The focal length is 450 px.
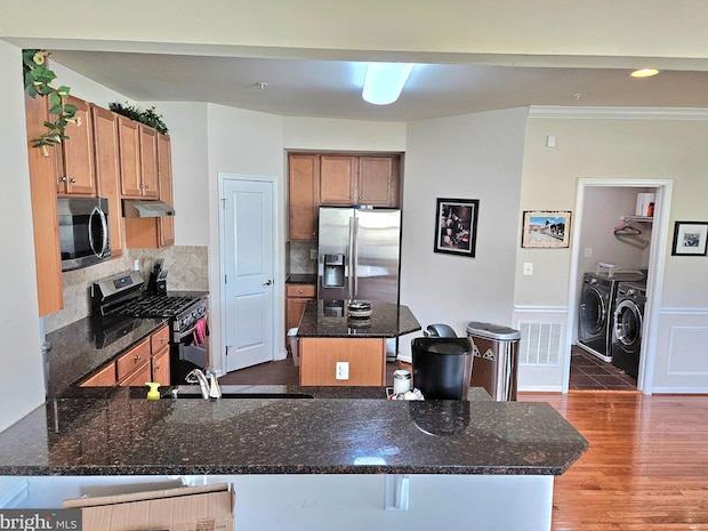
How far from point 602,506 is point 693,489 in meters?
0.68

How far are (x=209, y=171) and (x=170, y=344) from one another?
5.33ft

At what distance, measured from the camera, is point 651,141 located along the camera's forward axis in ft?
12.8

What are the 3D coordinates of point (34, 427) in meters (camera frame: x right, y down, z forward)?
(-0.93, 0.47, 1.33)

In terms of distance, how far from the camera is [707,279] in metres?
4.07

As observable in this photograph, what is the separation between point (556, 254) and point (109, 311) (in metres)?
3.72

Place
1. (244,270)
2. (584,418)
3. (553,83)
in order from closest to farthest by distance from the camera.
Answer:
(553,83) → (584,418) → (244,270)

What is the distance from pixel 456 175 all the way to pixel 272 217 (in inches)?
74.3

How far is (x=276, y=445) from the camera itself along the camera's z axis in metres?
1.21

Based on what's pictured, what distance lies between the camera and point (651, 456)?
3094mm

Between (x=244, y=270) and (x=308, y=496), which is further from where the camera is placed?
(x=244, y=270)

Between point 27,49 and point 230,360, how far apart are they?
3.39 meters

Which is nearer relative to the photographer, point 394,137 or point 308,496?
point 308,496

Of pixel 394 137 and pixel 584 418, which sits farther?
pixel 394 137

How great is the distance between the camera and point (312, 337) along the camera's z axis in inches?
109

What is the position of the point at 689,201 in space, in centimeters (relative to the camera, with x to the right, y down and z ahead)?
(300, -57, 399)

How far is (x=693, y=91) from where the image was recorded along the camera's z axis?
10.6ft

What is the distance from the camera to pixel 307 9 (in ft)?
4.46

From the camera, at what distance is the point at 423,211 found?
183 inches

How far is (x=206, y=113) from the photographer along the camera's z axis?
156 inches

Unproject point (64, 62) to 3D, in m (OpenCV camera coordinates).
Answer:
(-1.79, -1.26, 2.80)

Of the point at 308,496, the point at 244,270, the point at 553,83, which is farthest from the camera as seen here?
the point at 244,270

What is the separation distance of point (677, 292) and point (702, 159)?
3.95ft
